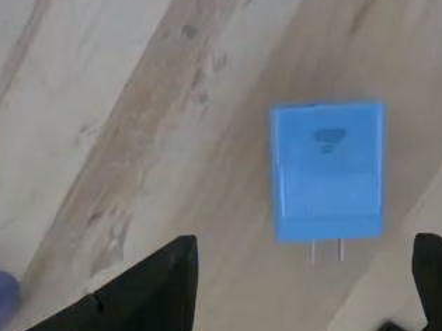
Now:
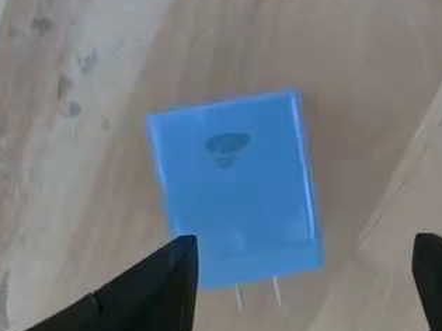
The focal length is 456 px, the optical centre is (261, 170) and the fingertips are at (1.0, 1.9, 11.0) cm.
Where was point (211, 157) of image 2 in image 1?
[316, 144]
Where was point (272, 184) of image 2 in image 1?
[356, 169]
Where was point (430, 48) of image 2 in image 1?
out of view
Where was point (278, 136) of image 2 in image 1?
[367, 135]
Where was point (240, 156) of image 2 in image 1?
[337, 146]
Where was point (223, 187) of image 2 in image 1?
[321, 167]
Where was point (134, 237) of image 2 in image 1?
[231, 200]
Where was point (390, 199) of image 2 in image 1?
[431, 193]
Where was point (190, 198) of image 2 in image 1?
[296, 172]
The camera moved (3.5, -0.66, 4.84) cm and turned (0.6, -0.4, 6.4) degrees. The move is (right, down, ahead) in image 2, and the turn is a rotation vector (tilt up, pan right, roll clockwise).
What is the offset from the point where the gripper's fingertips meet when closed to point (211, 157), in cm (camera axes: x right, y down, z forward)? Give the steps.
Match in image 1: (316, 144)
Lens distortion: small
With the camera's turn undone = (316, 144) rotated by (-0.6, 0.4, -6.4) degrees = (316, 143)
Parallax in x = 316 − 211 = 105 px
Pixels from centre = 316 − 261 = 55 px
Depth = (focal length × move right − pixels from centre × move ahead) ÷ parallax = (456 × 3.5 − 55 × 4.84) ÷ 105 = (1596 − 266.2) ÷ 105 = 1329.8 ÷ 105 = 12.7 cm
Right of the camera = (x − centre x) × depth ÷ focal length = (211 − 261) × 12.7 ÷ 456 = -1.4 cm
Down from the camera = (y − centre y) × depth ÷ focal length = (157 − 170) × 12.7 ÷ 456 = -0.4 cm
Offset = (right, down, depth) − fingertips = (-1.4, -0.4, 12.7) − (1.0, 1.9, 11.0) = (-2.4, -2.3, 1.7) cm
Is that point where the fingertips would close? no
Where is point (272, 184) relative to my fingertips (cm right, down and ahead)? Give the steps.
Match in image 1: (356, 169)
Lens distortion: small
With the camera's turn undone = (356, 169) rotated by (-0.6, 0.4, -6.4) degrees = (359, 163)
Parallax in x = 359 − 272 = 87 px
Pixels from centre = 359 − 261 = 98 px
Depth = (focal length × move right − pixels from centre × move ahead) ÷ parallax = (456 × 3.5 − 98 × 4.84) ÷ 87 = (1596 − 474.32) ÷ 87 = 1121.68 ÷ 87 = 12.9 cm
Right of the camera = (x − centre x) × depth ÷ focal length = (272 − 261) × 12.9 ÷ 456 = 0.3 cm
Down from the camera = (y − centre y) × depth ÷ focal length = (184 − 170) × 12.9 ÷ 456 = 0.4 cm
Offset = (right, down, depth) − fingertips = (0.3, 0.4, 12.9) − (1.0, 1.9, 11.0) = (-0.7, -1.5, 1.9) cm
Is that point where the fingertips would close? no
